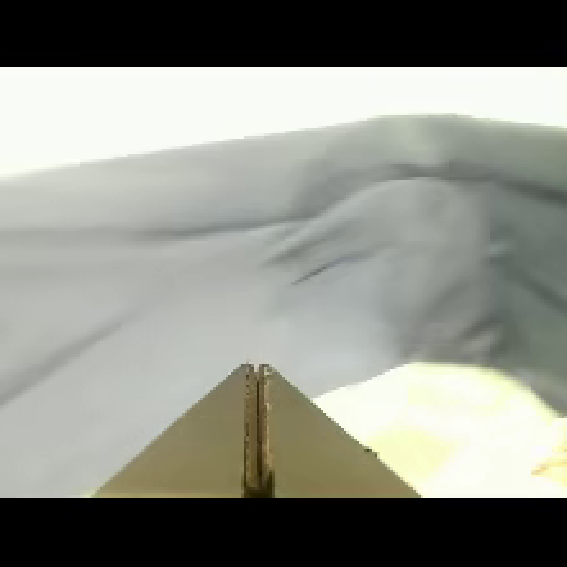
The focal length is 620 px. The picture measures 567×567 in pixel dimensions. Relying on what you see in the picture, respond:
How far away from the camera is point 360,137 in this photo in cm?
37.6

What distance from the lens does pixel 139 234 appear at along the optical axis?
1.052ft

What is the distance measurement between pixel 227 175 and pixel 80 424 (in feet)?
0.52

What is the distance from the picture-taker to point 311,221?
38.0 centimetres

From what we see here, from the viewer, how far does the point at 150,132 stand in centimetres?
30.6

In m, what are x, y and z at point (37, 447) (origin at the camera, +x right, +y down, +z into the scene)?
(-0.133, 0.089, 0.327)

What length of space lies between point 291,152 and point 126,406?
0.564 feet

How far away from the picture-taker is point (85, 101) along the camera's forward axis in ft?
0.93

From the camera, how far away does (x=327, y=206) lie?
383mm

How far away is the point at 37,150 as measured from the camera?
28.0cm

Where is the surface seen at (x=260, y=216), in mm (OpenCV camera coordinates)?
(-13, -39, 357)

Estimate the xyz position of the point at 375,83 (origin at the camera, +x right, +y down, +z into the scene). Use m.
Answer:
(0.055, -0.120, 0.371)

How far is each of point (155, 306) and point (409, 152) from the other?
0.621 ft

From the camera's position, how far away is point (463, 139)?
16.43 inches

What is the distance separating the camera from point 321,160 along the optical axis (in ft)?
1.20

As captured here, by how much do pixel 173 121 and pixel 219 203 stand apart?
0.05m

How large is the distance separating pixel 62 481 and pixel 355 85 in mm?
280

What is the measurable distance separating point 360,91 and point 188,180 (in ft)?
0.40
